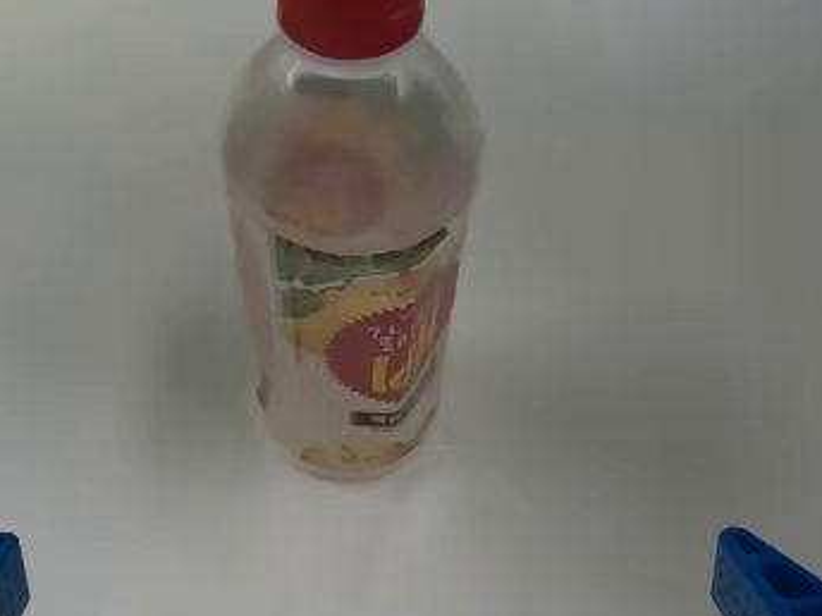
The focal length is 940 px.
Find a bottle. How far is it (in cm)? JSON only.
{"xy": [350, 168], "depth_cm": 21.3}
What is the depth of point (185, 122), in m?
0.44
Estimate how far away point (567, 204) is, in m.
0.42
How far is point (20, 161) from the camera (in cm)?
42.9
